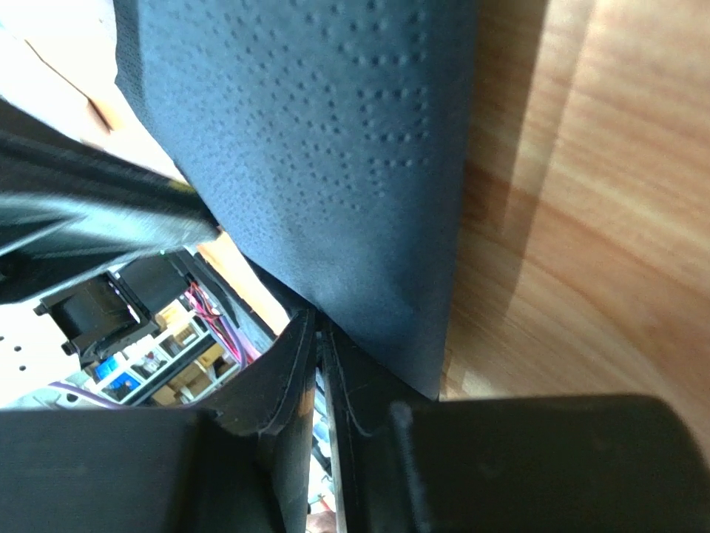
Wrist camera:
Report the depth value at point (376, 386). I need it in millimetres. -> 87
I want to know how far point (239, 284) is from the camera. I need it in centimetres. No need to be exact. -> 36
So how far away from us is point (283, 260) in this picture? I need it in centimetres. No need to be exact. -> 12
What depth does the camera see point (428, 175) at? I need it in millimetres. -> 64
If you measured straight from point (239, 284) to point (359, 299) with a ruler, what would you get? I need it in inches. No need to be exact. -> 11
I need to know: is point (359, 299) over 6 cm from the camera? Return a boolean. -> True
